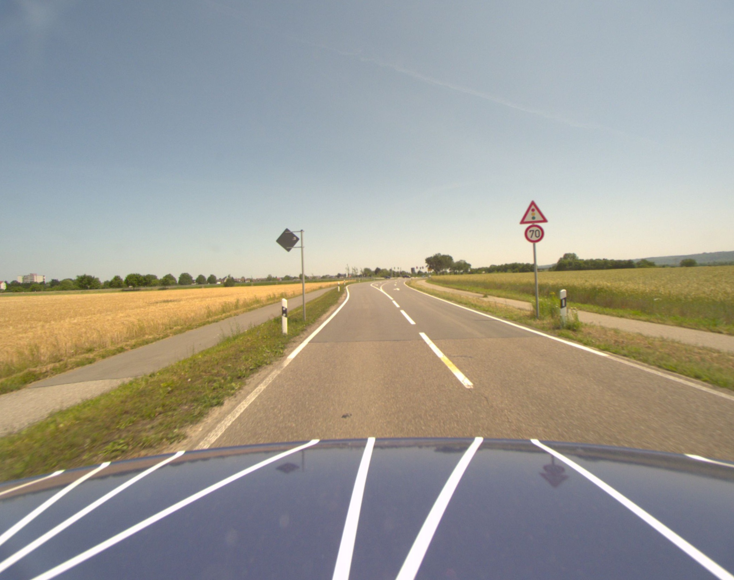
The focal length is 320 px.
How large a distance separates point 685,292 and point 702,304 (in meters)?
1.74

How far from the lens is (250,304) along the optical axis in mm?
25614

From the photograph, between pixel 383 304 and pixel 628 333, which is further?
pixel 383 304

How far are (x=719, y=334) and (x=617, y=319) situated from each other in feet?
11.7

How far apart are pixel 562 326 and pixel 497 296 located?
17.0 m

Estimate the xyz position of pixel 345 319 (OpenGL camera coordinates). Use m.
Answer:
(-0.83, -1.13, -12.30)

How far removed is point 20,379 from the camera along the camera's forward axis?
317 inches

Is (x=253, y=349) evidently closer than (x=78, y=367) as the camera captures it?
Yes

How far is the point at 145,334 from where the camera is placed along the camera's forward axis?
512 inches

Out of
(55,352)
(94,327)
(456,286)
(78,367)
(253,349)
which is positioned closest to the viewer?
(253,349)

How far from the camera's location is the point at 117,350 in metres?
11.1

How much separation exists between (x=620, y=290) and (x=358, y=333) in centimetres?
1381

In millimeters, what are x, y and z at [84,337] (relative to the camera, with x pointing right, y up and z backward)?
(-9521, -1575, -10943)

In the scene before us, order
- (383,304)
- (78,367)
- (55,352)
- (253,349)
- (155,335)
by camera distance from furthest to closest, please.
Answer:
(383,304) > (155,335) > (55,352) > (78,367) > (253,349)

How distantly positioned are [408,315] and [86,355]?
11.0 meters

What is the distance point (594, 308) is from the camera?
15.4 meters

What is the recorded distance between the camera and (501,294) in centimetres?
2456

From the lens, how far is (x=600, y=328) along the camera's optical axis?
34.7ft

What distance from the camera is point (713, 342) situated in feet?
27.4

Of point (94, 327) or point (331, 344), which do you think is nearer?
point (331, 344)

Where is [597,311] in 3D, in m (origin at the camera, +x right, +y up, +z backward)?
(10.55, -0.98, -14.44)

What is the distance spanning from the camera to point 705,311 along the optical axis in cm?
1113

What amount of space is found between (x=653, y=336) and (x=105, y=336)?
17.7 metres
